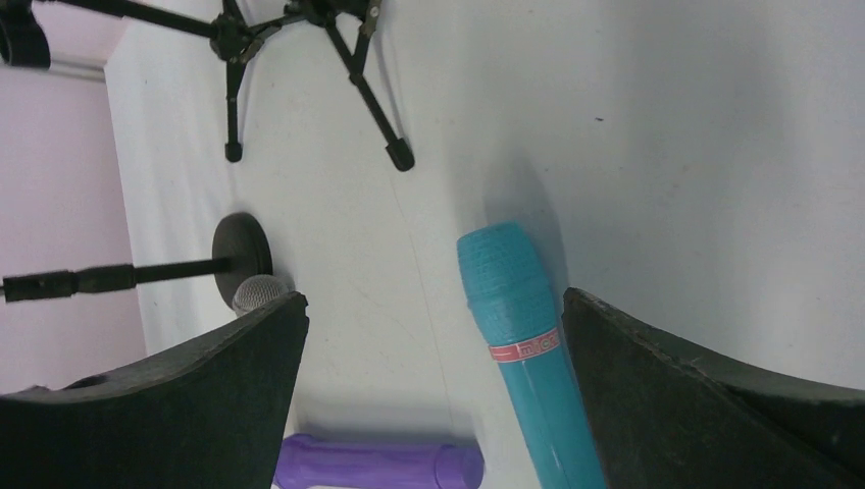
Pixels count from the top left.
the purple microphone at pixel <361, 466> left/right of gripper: Left
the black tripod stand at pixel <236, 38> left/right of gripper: Left
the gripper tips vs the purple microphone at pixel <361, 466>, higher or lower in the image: Higher
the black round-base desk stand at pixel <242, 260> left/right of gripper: Left
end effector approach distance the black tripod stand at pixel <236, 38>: 30.6 centimeters
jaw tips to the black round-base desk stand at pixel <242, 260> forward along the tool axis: 19.2 centimeters
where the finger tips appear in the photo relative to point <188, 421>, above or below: Above
